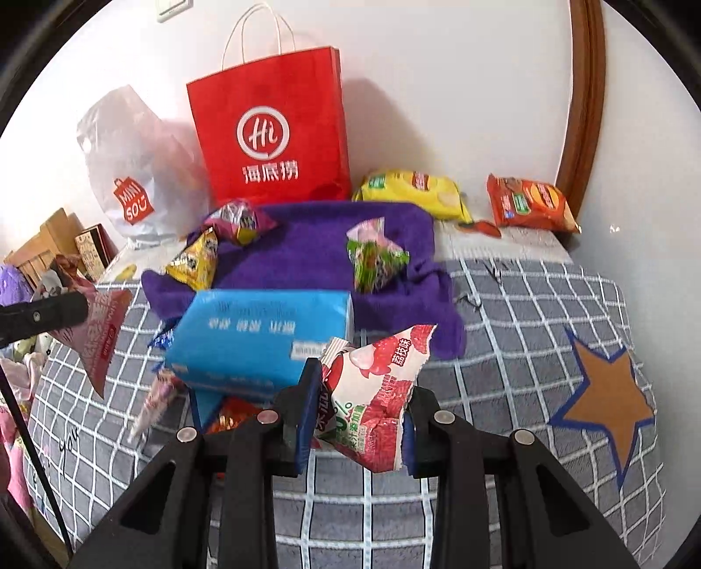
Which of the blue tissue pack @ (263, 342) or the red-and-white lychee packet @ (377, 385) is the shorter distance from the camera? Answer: red-and-white lychee packet
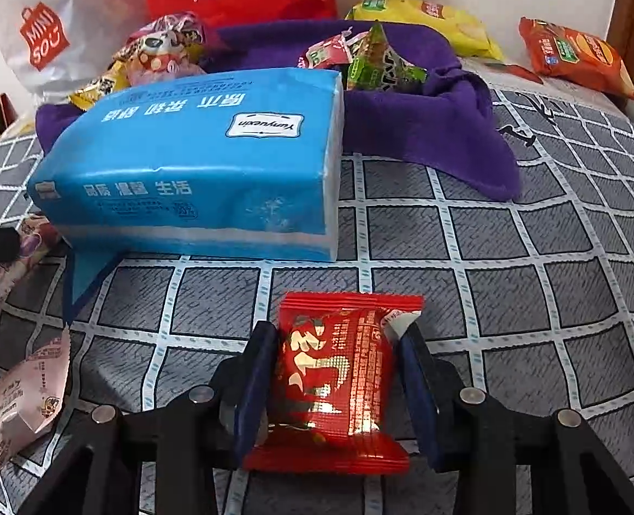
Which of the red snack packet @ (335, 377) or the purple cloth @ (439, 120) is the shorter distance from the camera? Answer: red snack packet
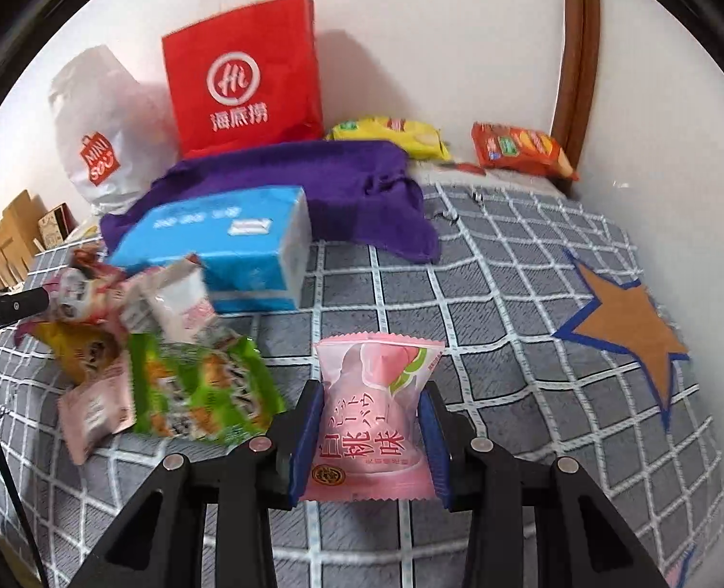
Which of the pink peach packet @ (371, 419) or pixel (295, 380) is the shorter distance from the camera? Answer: pink peach packet @ (371, 419)
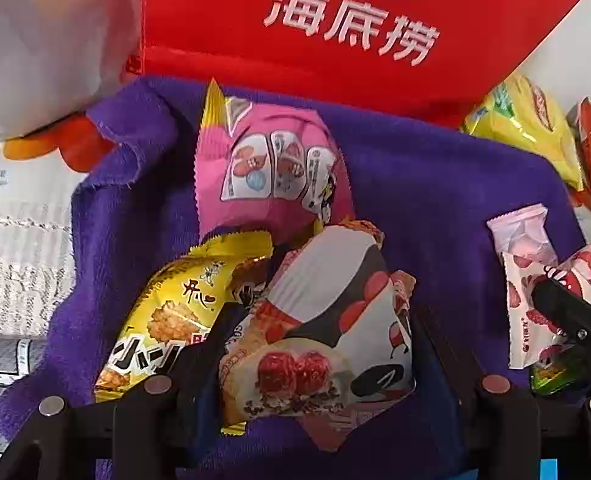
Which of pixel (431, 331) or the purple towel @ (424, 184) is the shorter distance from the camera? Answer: pixel (431, 331)
